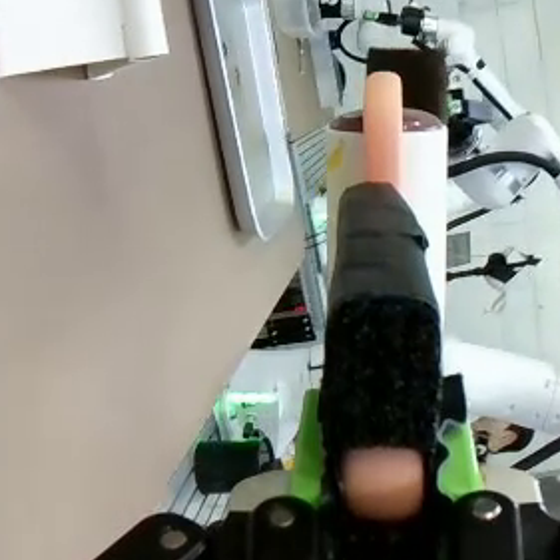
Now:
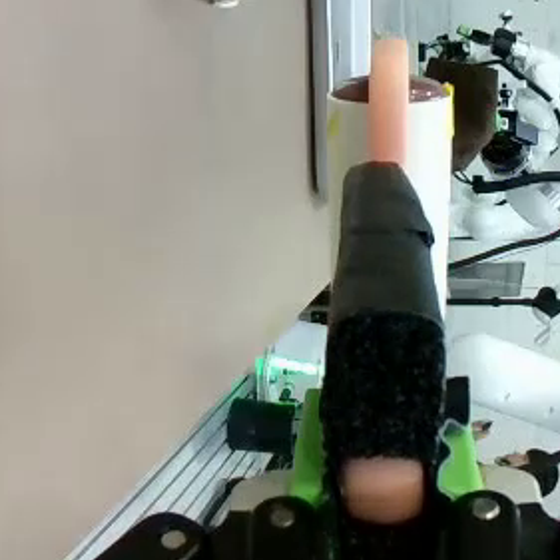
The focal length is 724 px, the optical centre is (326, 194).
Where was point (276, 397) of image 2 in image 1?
[239, 434]
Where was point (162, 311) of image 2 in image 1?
[92, 416]
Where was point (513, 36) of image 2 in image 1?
[420, 13]
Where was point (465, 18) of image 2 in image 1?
out of view
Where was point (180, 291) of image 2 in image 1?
[107, 389]
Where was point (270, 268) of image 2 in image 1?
[201, 326]
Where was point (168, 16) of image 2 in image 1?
[39, 112]
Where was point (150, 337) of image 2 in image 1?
[84, 446]
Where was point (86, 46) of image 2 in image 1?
out of view
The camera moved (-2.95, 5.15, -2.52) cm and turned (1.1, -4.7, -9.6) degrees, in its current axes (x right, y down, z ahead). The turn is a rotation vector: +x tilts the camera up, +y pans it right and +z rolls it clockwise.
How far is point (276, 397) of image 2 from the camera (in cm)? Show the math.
In image 1: (239, 434)
Lens distortion: too large to triangulate
Depth by eye ≈ 109.8 cm
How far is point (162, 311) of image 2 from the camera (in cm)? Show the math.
In image 1: (92, 416)
Lens distortion: too large to triangulate
Depth by eye ≈ 48.9 cm
